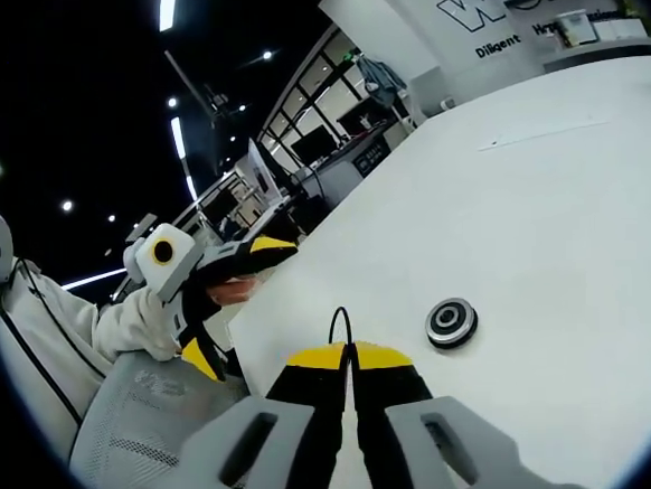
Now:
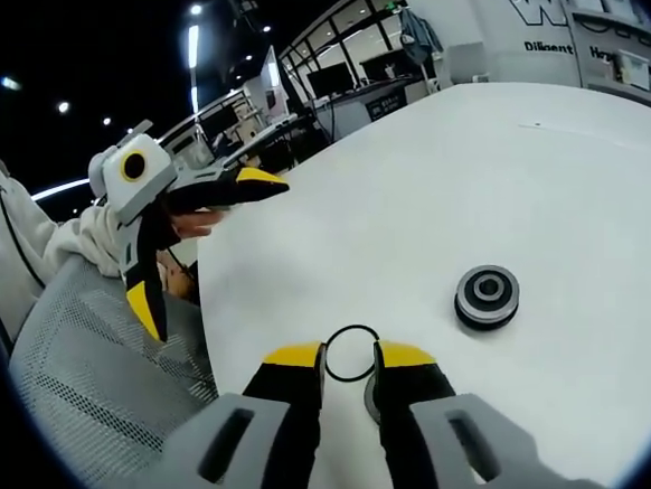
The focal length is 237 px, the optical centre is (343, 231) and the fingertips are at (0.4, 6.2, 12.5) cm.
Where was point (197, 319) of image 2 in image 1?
[243, 385]
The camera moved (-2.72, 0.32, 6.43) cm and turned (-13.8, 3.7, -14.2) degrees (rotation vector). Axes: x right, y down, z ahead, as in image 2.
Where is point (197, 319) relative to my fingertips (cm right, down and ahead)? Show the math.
Same point in image 1: (243, 385)
Lens distortion: too large to triangulate
Estimated depth ≈ 24.9 cm
Right of the camera ≈ -18.9 cm
Down from the camera ≈ 11.4 cm
Offset = (right, down, depth) - fingertips = (-18.9, 11.4, 24.9) - (0.4, 6.2, 12.5) = (-19.3, 5.2, 12.4) cm
Between the fingers? no
